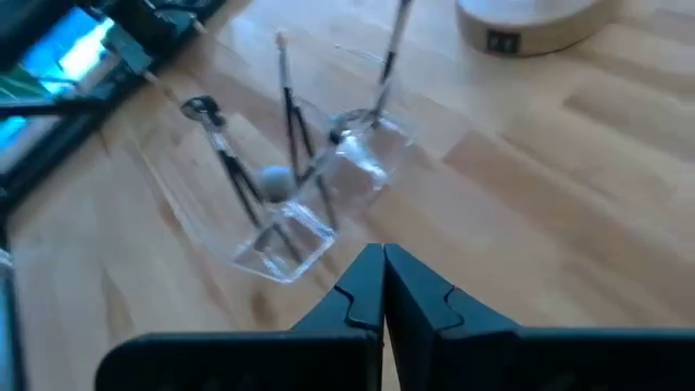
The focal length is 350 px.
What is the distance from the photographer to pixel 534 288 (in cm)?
23.1

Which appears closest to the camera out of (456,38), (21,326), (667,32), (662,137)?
(662,137)

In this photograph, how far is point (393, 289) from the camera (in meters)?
0.083

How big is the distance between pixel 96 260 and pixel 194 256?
15.6cm

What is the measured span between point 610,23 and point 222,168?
0.392 metres

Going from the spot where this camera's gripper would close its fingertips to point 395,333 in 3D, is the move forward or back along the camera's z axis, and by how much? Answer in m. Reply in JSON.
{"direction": "back", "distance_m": 0.024}

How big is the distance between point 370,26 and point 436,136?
0.175 m

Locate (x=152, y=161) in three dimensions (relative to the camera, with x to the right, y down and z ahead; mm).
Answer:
(-260, -46, 449)

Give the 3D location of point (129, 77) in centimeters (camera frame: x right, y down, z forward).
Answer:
(-34.4, -18.3, 53.2)

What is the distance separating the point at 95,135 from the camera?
1.748ft

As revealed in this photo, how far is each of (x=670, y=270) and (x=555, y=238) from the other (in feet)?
0.204

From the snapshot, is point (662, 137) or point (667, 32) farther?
point (667, 32)

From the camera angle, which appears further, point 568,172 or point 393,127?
point 393,127

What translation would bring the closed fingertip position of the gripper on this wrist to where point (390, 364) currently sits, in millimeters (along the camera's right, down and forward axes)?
(15, 99, 137)

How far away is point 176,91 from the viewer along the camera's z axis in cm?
49.6

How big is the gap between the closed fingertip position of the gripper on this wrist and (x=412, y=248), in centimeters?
17.0

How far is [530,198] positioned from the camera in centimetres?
25.6

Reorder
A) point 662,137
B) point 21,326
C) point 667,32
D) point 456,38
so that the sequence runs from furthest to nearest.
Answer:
point 21,326
point 456,38
point 667,32
point 662,137

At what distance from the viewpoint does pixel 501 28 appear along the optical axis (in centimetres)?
29.1

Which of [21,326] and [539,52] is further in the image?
[21,326]

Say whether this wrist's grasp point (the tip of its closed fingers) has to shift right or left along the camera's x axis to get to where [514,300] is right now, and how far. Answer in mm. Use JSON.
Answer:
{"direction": "right", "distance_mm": 96}

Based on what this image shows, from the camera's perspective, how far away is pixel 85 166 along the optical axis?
505 millimetres

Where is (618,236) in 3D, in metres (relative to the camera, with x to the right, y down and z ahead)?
(0.171, 0.025, 0.226)

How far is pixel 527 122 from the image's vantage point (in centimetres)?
28.1

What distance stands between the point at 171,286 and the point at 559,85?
15.80 inches

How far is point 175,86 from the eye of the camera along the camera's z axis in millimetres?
504

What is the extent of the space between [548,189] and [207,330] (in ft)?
1.001
